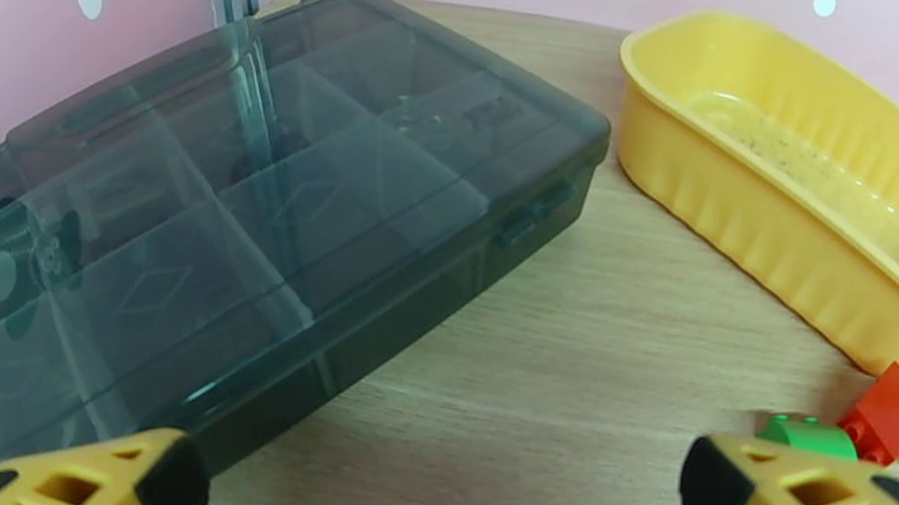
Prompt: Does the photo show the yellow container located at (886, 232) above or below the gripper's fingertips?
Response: Above.

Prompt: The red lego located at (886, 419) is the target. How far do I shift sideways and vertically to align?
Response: 170 mm to the right and 60 mm down.

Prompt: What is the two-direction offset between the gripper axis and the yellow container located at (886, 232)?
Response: 271 mm to the right and 55 mm down.

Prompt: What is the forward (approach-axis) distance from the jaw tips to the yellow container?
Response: 160 mm.

